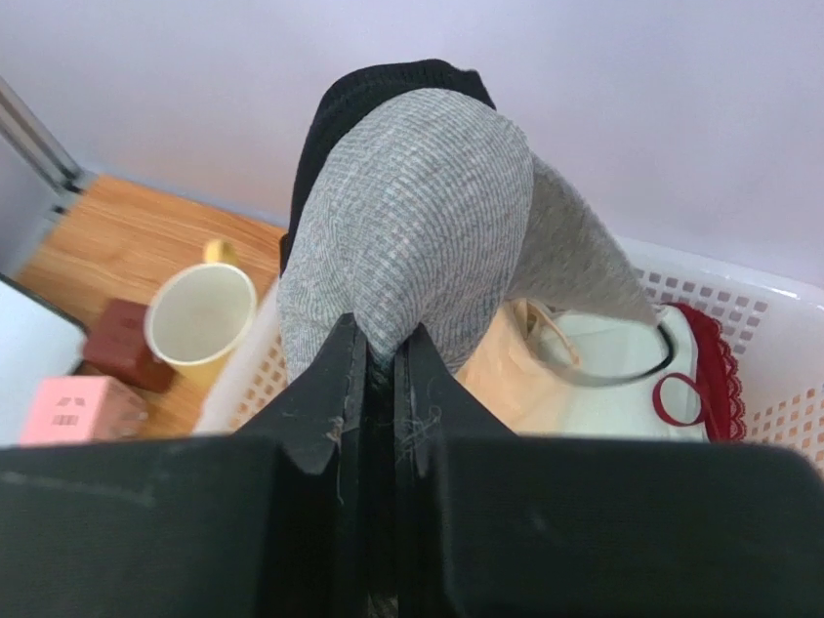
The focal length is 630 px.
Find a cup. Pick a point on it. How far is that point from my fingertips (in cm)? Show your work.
Where the fingertips would meet: at (384, 337), depth ~ 14.9 cm
Cup: at (202, 309), depth ~ 47.4 cm
Forward = object depth - fingertip depth = 47.4 - 14.9 = 32.5 cm
Right of the fingertips ~ -13.8 cm
Down from the fingertips ~ 1.6 cm
Straight-line distance = sqrt(forward**2 + right**2 + down**2) = sqrt(32.5**2 + (-13.8)**2 + 1.6**2) = 35.3 cm
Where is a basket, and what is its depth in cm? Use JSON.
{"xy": [792, 331], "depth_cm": 37.9}
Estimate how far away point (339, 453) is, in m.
0.073
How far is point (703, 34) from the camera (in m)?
0.276
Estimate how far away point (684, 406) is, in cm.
38.3
